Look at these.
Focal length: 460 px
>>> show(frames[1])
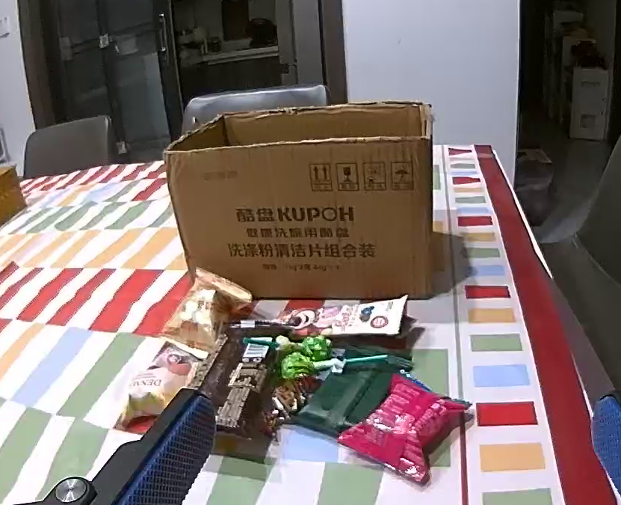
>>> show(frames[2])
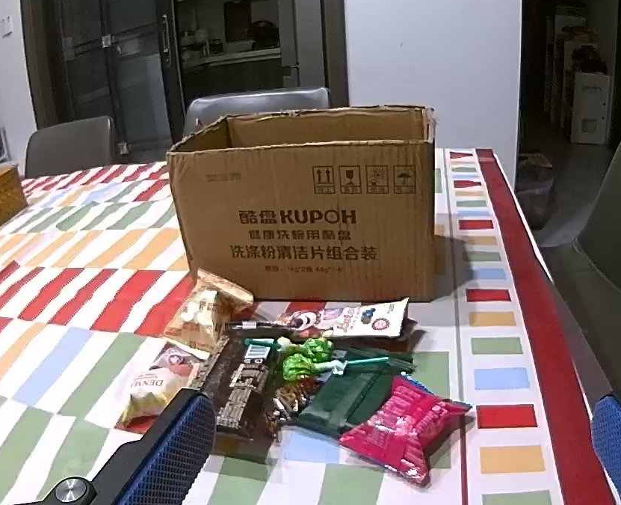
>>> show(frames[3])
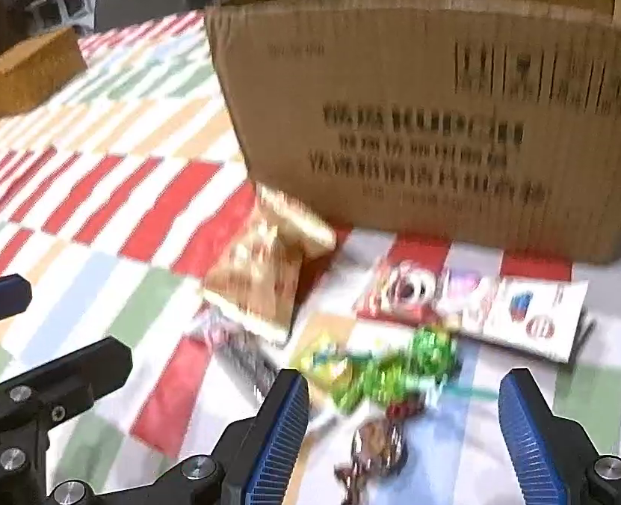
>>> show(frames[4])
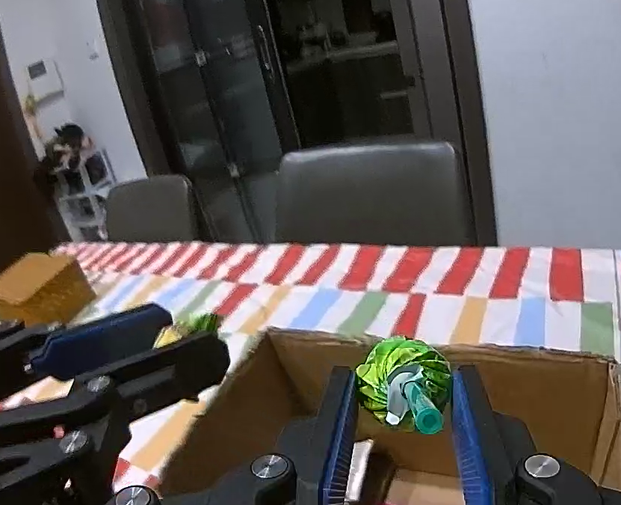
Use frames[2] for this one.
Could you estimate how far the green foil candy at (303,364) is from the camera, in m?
0.323 m
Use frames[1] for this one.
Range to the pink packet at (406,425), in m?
0.252 m
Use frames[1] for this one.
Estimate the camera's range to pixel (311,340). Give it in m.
0.343 m
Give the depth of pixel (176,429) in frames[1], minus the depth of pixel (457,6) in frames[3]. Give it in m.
-0.066 m
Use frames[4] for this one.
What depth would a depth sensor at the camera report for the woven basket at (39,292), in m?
0.712 m
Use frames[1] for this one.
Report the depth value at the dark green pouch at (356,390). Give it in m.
0.307 m
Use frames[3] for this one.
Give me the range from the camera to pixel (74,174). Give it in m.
0.453 m
